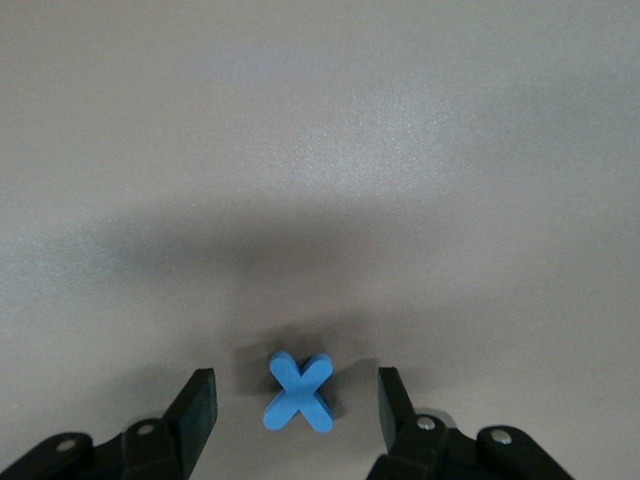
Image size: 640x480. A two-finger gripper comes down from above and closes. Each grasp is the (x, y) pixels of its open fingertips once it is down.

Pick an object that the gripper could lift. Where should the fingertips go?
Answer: [[229, 383], [366, 385]]

